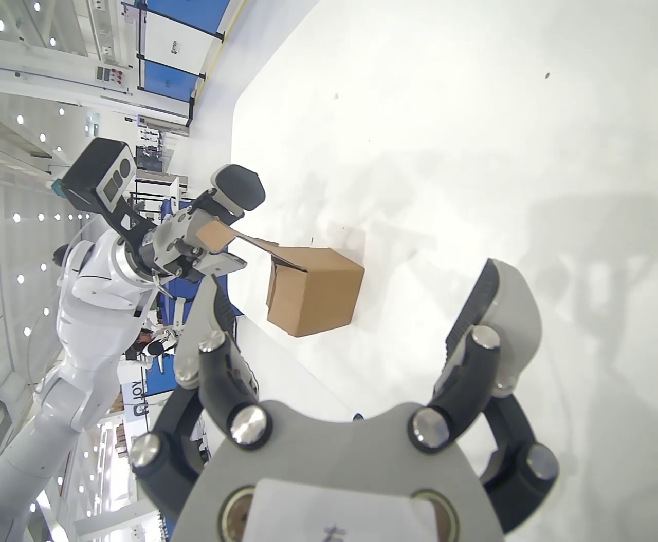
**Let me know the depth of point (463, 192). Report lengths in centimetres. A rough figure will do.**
From the lens, point (463, 192) is about 21cm away.

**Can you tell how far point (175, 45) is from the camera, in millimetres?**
From the lens, point (175, 45) is about 3669mm away.

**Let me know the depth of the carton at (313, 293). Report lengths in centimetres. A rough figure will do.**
The depth of the carton at (313, 293) is 26cm.

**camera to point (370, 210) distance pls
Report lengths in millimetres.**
From the lens, point (370, 210) is about 287mm away.

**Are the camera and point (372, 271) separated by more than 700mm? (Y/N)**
N.

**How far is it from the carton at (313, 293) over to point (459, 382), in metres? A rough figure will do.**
distance from the carton at (313, 293) to point (459, 382) is roughly 0.20m

